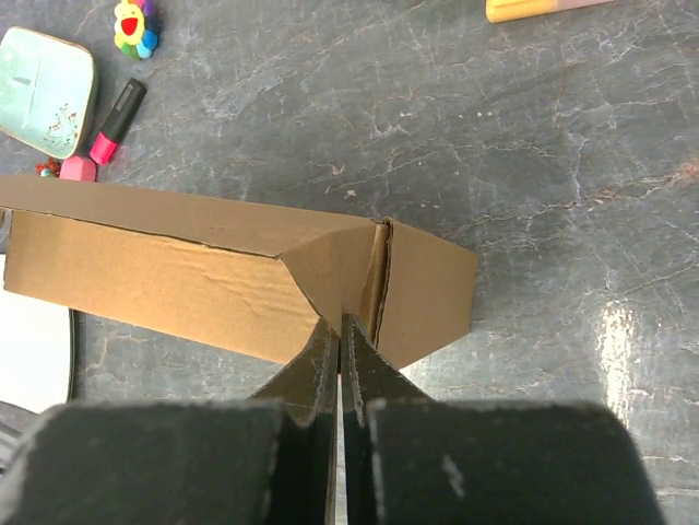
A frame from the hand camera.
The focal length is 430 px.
Find the distance between the spot at pixel x=287, y=217 and the camera. I need it in millimetres. Number only. 174
Which is the more faraway one, the spot at pixel x=659, y=360 or the spot at pixel x=591, y=478? spot at pixel x=659, y=360
Seen from the camera, which is farther off, the spot at pixel x=554, y=441 or the spot at pixel x=291, y=107? spot at pixel x=291, y=107
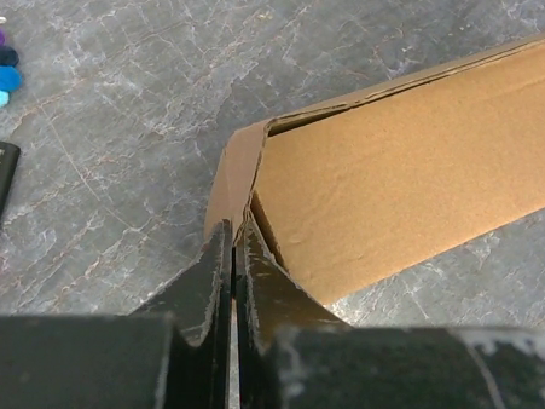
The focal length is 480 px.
Find the distance between the spot at pixel x=215, y=111 and the camera. I need it in millimetres. Number only. 354
Which is the more faraway one, the spot at pixel x=71, y=228 or the spot at pixel x=405, y=7? spot at pixel x=405, y=7
Seen from the camera, which is farther off, the spot at pixel x=424, y=334 or the spot at pixel x=117, y=6? spot at pixel x=117, y=6
